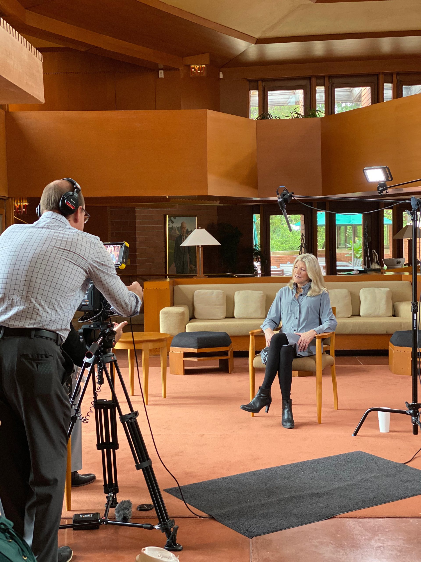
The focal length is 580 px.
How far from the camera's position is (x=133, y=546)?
2518mm

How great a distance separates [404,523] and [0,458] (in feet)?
5.95

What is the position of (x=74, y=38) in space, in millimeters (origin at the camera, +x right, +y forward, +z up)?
(-2300, 9836, 4087)

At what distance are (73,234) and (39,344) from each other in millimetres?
434

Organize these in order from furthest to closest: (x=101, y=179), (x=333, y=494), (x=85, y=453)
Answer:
(x=101, y=179) > (x=85, y=453) > (x=333, y=494)

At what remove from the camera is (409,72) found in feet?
37.8

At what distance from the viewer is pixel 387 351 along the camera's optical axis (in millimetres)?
7473

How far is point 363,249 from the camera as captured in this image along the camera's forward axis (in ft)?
39.9

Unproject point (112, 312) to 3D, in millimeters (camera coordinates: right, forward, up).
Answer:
(-441, 2611, -140)

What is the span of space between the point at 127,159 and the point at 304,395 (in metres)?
4.94

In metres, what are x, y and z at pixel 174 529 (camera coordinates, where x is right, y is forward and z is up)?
(-0.15, 2.49, -1.06)

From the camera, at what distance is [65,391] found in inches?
86.0

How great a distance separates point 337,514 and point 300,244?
998 cm

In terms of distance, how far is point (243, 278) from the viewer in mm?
7953

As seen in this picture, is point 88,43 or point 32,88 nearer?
point 32,88

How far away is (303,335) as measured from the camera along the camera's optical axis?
451 cm

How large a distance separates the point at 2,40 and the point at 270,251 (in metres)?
8.94

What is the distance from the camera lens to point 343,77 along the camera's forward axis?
11688mm

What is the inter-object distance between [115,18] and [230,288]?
16.5 ft

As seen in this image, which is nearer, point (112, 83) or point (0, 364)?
point (0, 364)

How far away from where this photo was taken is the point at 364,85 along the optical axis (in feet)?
38.3

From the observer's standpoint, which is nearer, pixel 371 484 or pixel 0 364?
pixel 0 364

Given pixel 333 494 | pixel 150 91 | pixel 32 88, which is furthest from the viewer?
pixel 150 91
